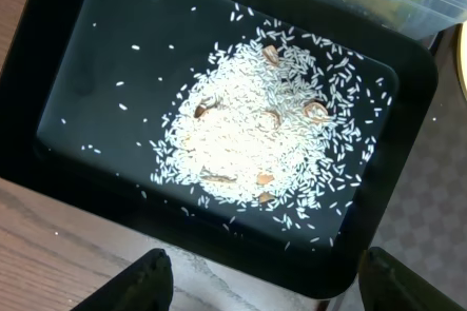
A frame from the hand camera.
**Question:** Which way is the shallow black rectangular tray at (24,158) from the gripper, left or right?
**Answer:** left

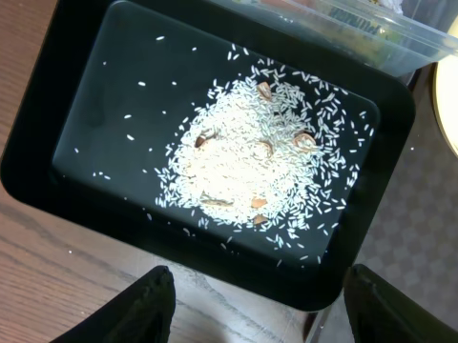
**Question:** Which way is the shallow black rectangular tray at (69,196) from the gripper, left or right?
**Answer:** left

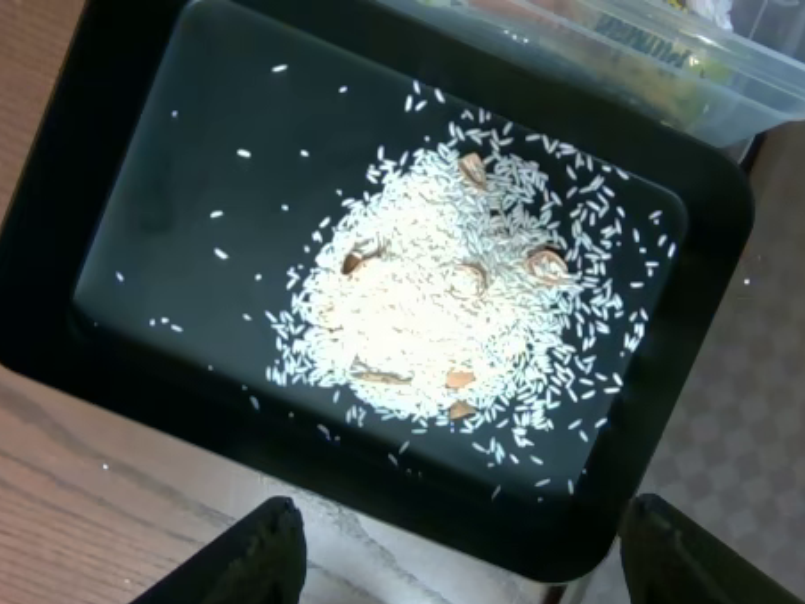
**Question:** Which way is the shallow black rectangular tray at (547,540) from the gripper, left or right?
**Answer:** right

